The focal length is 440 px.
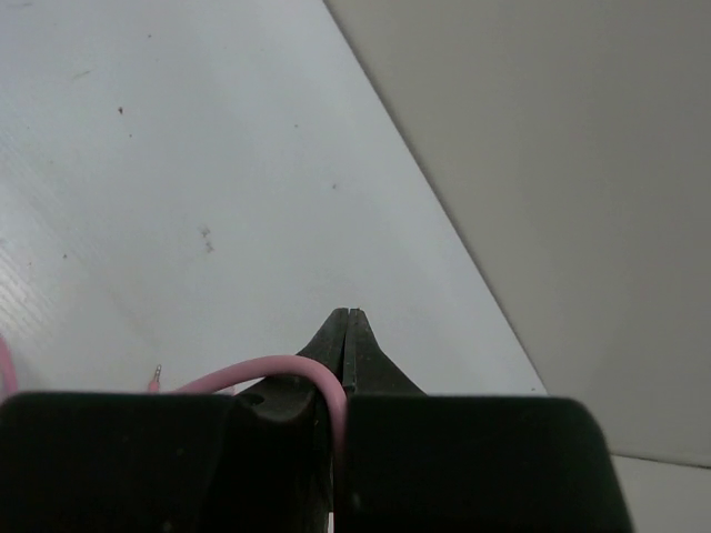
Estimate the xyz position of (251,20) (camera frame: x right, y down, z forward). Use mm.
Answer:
(-128, -273, 487)

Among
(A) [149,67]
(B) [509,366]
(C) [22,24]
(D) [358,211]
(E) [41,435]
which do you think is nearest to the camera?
(E) [41,435]

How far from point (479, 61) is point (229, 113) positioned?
27.6 centimetres

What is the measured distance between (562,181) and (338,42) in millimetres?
329

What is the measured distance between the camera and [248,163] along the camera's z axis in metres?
0.456

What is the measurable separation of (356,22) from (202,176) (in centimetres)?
29.0

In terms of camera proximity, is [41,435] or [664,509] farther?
[664,509]

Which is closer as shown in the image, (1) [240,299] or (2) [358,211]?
(1) [240,299]

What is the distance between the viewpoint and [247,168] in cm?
45.5

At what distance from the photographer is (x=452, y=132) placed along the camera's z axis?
1.793 feet

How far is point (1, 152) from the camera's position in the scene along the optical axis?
33.3cm

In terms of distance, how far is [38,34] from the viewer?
361 millimetres

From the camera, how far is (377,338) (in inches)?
20.36

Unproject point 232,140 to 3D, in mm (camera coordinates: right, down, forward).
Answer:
(-137, -127, 450)

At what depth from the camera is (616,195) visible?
0.462 metres

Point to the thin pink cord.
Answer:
(291, 366)

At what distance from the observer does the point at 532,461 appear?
31 millimetres

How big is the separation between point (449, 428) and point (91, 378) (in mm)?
391
